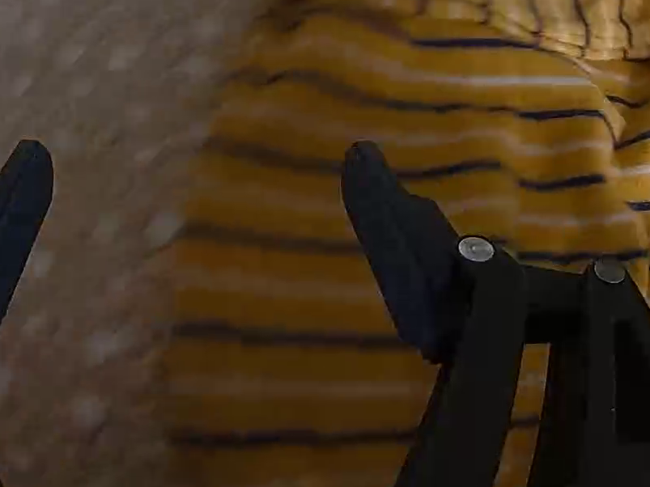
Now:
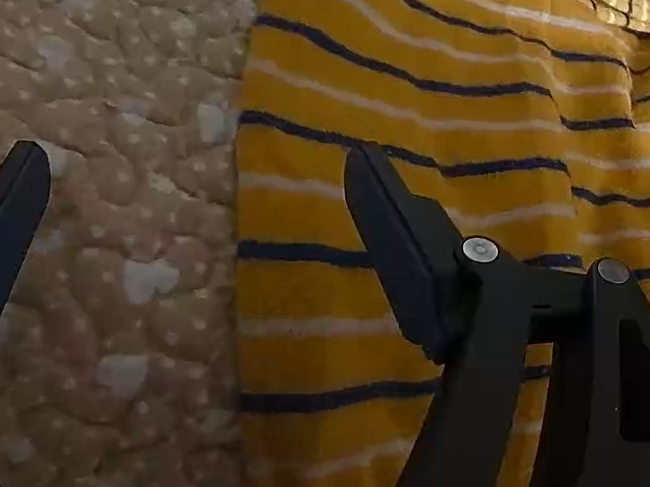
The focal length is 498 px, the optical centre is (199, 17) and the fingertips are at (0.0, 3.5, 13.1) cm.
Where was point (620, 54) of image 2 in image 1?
[601, 102]
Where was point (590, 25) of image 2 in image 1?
[566, 78]
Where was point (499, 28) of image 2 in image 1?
[455, 104]
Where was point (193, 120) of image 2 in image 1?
[149, 228]
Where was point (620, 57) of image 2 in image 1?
[600, 105]
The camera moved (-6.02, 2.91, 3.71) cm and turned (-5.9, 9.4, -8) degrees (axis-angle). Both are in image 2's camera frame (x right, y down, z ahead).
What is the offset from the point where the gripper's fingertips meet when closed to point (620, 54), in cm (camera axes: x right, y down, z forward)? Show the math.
In image 1: (601, 102)
Lens distortion: too large to triangulate
Depth: about 20.0 cm
Right of the camera: about 23.1 cm
Down from the camera: about 2.0 cm
Offset = (right, down, depth) - fingertips = (23.1, 2.0, 20.0) - (0.0, 3.5, 13.1) = (23.1, -1.5, 6.9) cm
Is that point where the fingertips would close? no
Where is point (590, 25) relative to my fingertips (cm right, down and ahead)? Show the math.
In image 1: (566, 78)
Lens distortion: too large to triangulate
Depth: about 21.3 cm
Right of the camera: about 21.7 cm
Down from the camera: about 0.4 cm
Offset = (right, down, depth) - fingertips = (21.7, 0.4, 21.3) - (0.0, 3.5, 13.1) = (21.7, -3.1, 8.2) cm
Is that point where the fingertips would close? no
